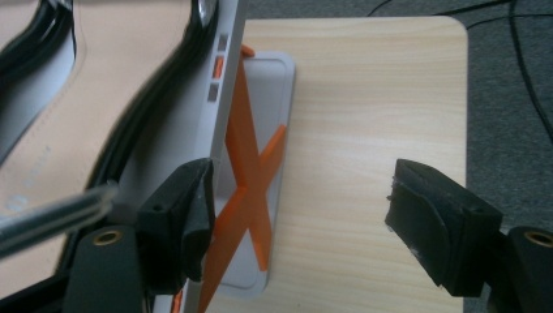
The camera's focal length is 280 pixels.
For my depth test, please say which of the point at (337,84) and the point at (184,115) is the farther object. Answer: the point at (337,84)
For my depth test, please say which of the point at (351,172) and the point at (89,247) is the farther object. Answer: the point at (351,172)
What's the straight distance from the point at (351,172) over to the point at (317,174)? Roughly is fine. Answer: 3 centimeters
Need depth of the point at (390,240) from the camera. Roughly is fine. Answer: 27 centimeters
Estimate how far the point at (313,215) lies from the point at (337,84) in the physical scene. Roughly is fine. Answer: 14 centimeters
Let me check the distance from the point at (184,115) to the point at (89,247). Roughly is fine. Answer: 9 centimeters
